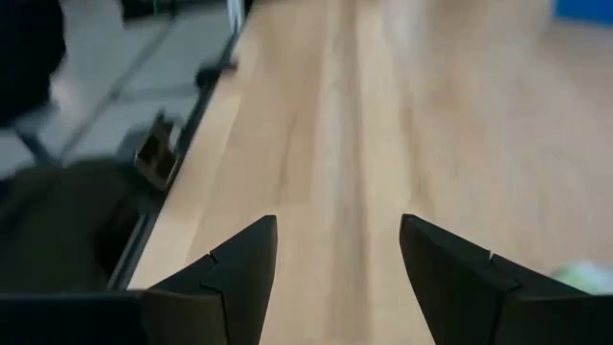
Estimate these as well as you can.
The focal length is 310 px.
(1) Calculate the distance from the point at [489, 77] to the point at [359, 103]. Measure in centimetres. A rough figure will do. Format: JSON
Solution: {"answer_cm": 13}
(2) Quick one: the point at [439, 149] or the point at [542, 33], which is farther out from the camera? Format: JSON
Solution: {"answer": "point at [542, 33]"}
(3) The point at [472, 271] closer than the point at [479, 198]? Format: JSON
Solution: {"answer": true}
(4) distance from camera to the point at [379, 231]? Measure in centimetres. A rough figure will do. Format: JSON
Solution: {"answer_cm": 22}
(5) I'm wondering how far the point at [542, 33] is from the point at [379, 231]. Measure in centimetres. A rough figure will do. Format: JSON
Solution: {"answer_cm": 30}
